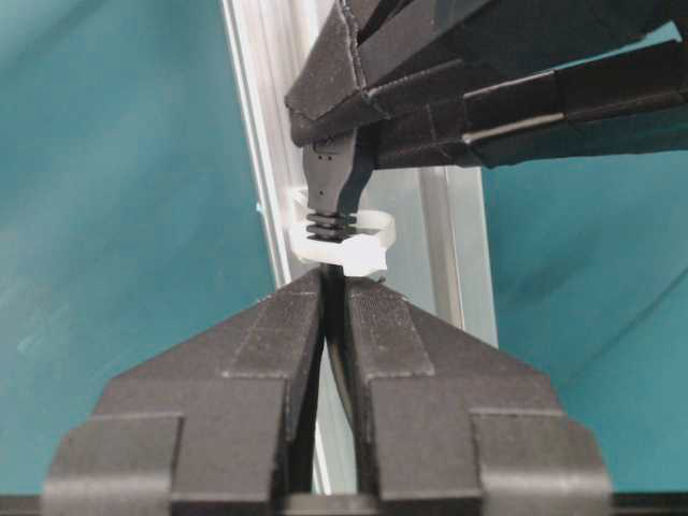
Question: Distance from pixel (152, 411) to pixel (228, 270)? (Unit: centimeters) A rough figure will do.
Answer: It comes to 13 cm.

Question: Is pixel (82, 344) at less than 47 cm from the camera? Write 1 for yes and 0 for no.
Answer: 1

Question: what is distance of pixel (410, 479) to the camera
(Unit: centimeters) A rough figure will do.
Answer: Maybe 7 cm.

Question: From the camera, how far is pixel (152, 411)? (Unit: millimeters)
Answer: The camera is 77 mm from pixel (152, 411).

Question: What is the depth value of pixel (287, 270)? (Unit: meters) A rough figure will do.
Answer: 0.20 m, roughly.

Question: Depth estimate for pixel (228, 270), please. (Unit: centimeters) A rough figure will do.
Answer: Maybe 21 cm.

